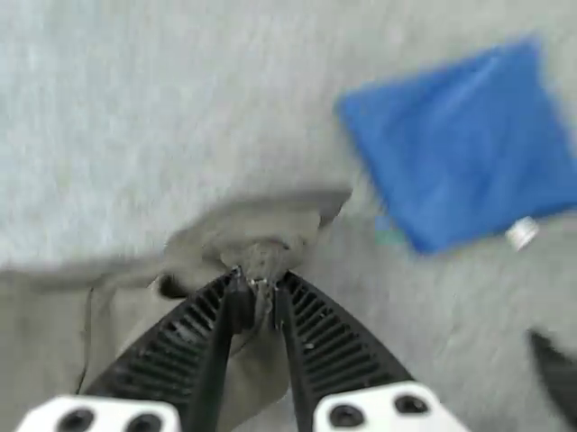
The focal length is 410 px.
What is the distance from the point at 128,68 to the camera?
0.30 meters

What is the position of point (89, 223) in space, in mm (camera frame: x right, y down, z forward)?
(-129, 8, 280)

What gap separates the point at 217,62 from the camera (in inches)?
12.29

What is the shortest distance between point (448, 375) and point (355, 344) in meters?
0.26

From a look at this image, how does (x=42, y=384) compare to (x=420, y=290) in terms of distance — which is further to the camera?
(x=420, y=290)

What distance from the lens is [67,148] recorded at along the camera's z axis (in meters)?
0.28

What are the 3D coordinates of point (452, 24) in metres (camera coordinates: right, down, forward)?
(0.147, -0.160, 0.350)

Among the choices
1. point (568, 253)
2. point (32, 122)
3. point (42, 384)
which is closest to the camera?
point (42, 384)

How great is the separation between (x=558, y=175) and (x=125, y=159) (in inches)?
12.88

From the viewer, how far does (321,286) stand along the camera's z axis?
0.30m

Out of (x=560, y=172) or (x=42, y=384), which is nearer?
(x=42, y=384)

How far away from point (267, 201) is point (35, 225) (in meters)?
0.16

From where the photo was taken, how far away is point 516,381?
316 mm

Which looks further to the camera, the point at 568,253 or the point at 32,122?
the point at 568,253

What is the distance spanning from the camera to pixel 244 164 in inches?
11.92

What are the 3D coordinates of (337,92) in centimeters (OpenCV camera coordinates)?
(4.6, -9.5, 32.3)

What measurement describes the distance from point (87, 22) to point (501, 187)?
0.33 metres

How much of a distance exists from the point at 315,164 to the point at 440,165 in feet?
0.30

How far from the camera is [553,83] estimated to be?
358mm

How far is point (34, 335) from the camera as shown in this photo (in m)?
0.25

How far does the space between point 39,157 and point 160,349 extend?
9.50 inches

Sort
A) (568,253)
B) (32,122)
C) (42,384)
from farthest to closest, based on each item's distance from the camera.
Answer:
(568,253), (32,122), (42,384)

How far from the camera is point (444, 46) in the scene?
34.5 centimetres
